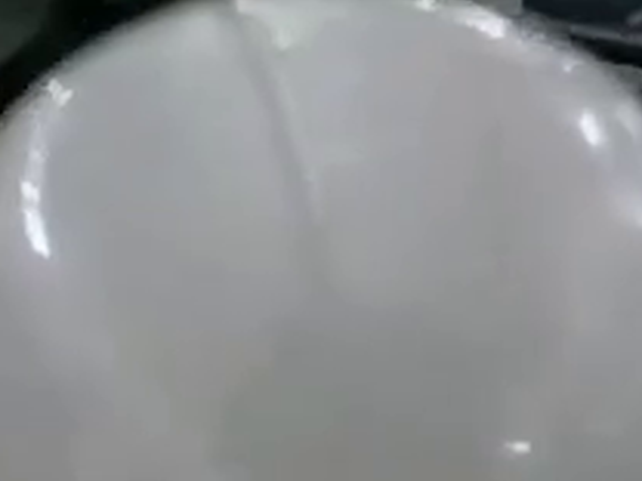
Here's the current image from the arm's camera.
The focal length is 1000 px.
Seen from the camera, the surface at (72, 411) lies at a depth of 74 mm.
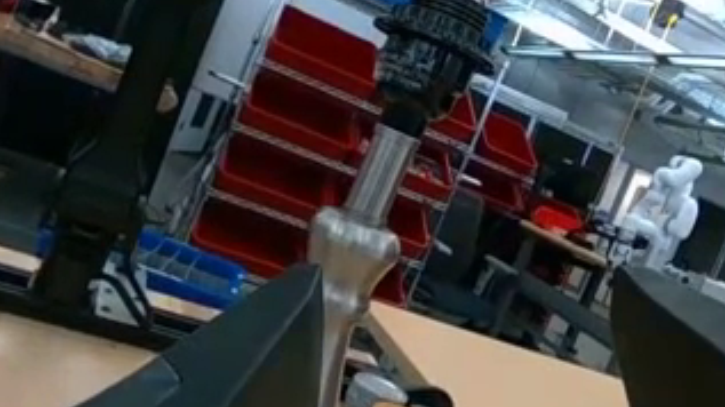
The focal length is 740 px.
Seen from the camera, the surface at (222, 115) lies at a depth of 3608 mm.
